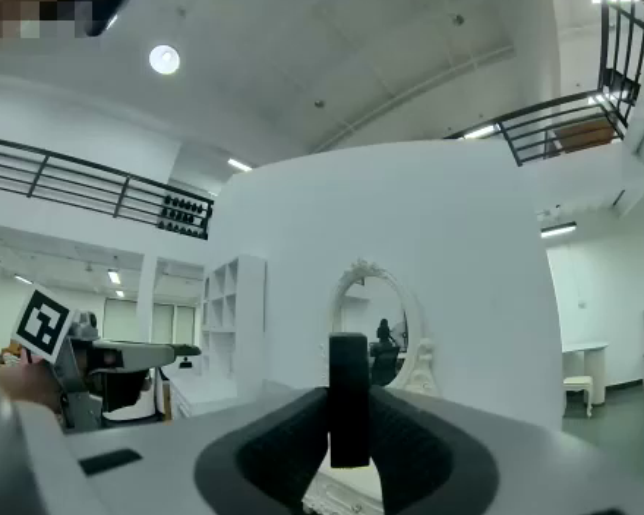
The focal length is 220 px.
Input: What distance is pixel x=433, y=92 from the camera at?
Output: 12.3 ft
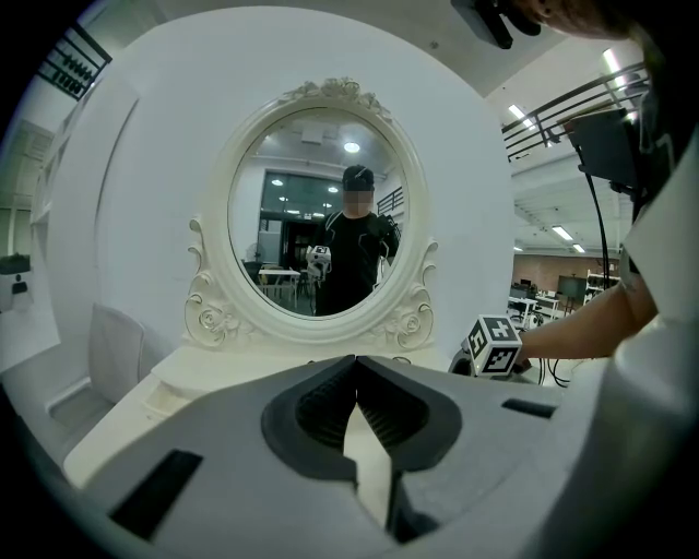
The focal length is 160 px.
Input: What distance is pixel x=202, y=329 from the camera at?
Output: 1.0 ft
